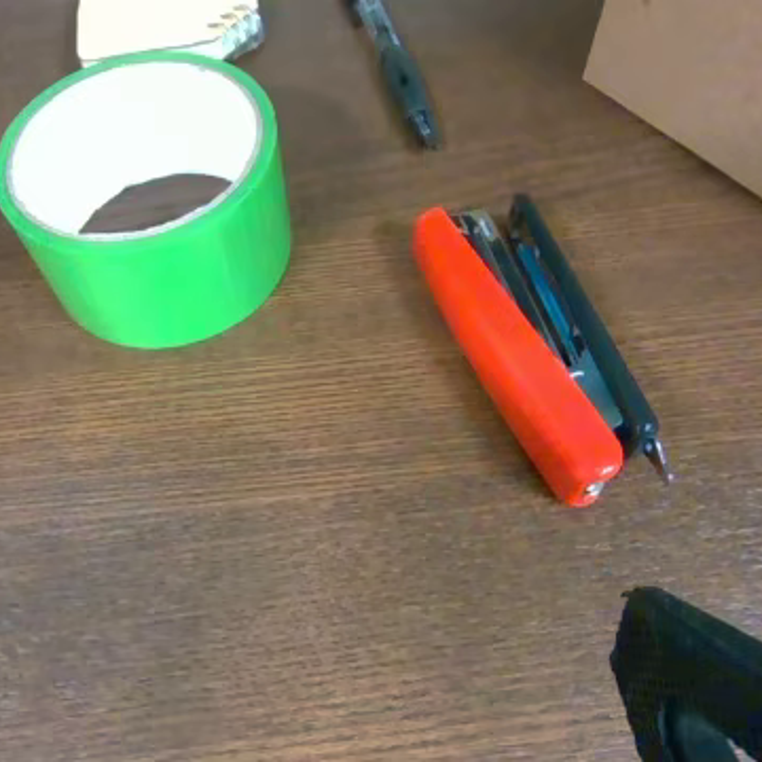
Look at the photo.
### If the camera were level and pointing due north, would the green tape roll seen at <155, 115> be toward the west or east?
west

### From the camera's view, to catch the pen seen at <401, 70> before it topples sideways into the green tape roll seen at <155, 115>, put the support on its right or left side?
left

